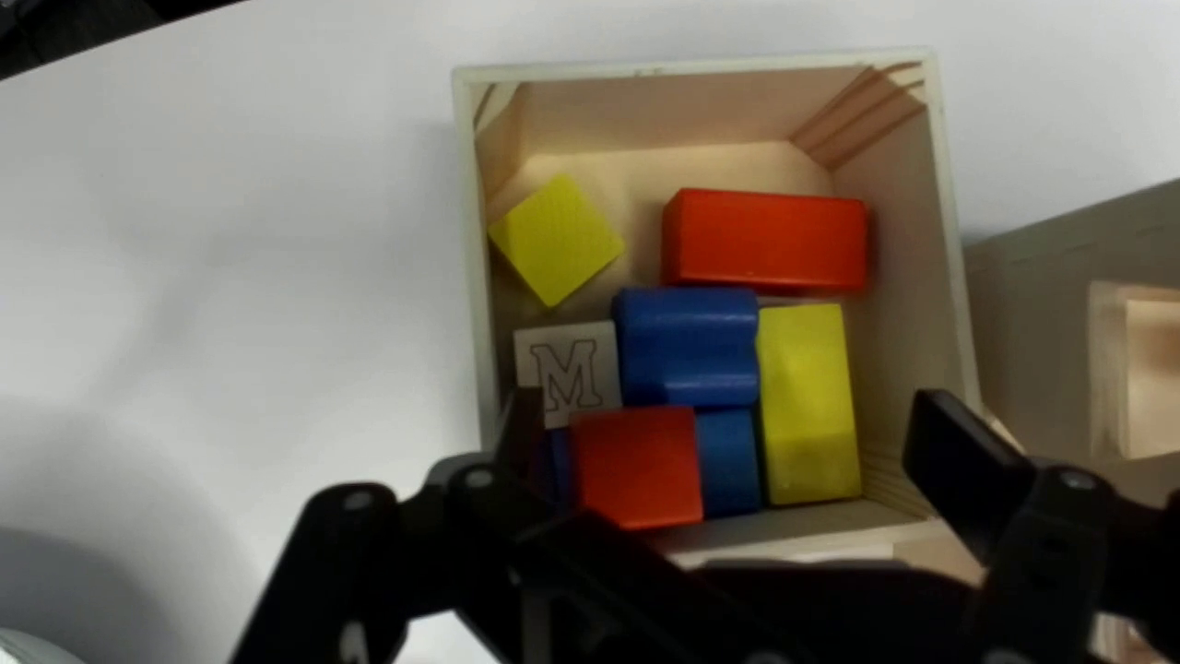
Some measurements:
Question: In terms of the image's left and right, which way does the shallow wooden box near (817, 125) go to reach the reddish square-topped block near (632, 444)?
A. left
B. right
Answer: A

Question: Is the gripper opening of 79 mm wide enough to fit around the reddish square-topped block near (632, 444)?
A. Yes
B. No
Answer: A

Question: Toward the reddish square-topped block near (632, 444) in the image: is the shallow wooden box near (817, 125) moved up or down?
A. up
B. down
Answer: B

